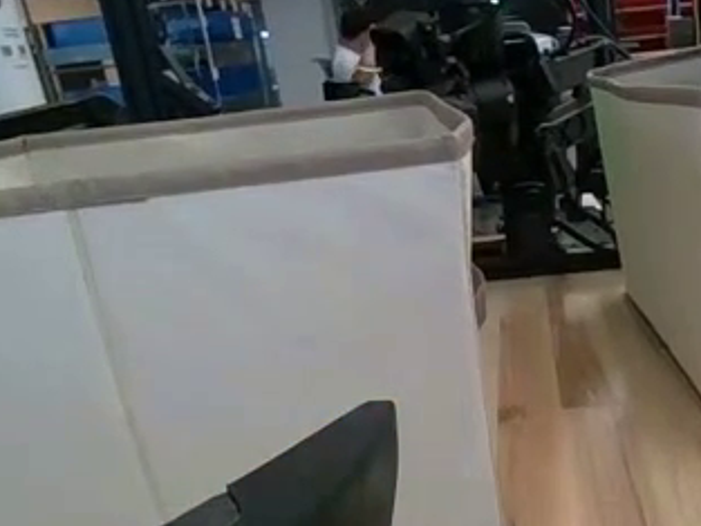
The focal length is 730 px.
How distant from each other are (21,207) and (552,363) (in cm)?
34.4

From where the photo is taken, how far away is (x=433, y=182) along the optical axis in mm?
284

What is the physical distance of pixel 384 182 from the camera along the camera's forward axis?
28.5 centimetres

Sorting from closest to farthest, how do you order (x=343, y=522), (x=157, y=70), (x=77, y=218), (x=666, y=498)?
1. (x=343, y=522)
2. (x=77, y=218)
3. (x=666, y=498)
4. (x=157, y=70)

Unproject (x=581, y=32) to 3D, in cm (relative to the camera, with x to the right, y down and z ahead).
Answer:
(25.5, -25.6, 78.8)

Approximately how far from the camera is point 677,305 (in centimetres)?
44.9

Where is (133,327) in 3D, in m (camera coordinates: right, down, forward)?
(-0.082, 0.026, 0.306)

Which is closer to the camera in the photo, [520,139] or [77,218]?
[77,218]

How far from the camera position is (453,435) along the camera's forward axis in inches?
12.36

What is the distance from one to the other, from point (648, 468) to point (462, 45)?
15.93 inches

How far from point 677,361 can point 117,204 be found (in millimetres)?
365

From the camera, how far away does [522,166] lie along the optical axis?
0.72 metres

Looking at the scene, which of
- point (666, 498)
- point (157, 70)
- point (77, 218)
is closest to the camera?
point (77, 218)

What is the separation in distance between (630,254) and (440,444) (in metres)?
0.32

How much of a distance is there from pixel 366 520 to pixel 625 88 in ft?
1.40

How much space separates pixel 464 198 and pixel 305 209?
62mm

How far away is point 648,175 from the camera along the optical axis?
0.46 m

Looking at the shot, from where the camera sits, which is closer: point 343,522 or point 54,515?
point 343,522

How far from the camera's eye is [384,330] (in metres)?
0.30

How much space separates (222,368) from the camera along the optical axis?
0.31 m

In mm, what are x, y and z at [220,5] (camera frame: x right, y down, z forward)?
(-743, -1545, 4725)

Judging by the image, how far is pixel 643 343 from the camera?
0.50m

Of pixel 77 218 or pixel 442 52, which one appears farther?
pixel 442 52
